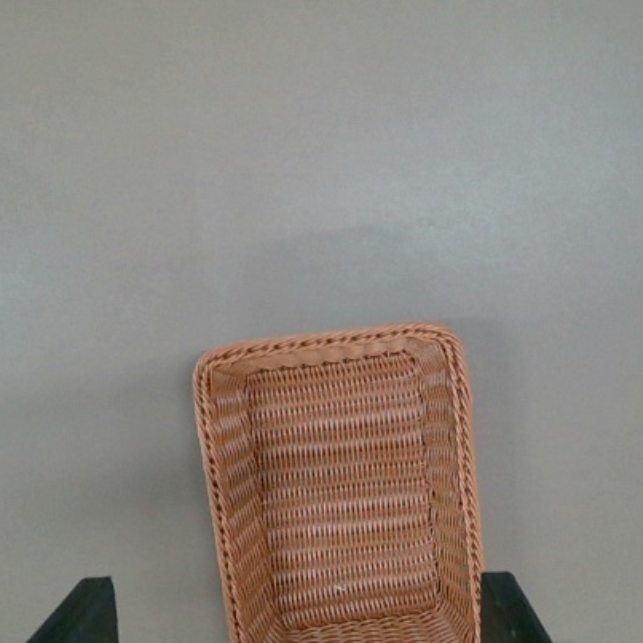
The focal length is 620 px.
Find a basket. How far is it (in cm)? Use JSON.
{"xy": [334, 436], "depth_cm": 60.8}
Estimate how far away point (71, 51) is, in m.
0.57
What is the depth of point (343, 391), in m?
0.60
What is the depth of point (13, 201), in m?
0.59
